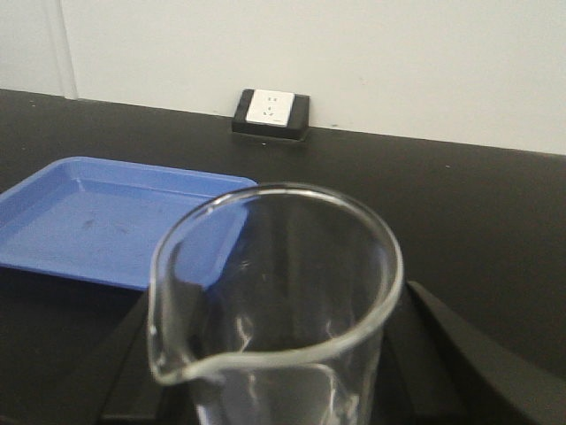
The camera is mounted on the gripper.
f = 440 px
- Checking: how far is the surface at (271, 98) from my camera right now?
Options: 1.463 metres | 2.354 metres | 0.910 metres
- 0.910 metres
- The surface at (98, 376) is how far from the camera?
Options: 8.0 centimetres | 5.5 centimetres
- 8.0 centimetres
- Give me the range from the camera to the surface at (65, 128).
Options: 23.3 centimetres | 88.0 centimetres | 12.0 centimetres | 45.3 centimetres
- 88.0 centimetres
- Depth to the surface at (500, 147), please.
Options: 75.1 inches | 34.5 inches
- 34.5 inches
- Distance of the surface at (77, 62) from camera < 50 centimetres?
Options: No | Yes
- No
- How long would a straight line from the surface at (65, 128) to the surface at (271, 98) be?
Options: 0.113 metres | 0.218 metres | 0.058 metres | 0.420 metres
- 0.420 metres
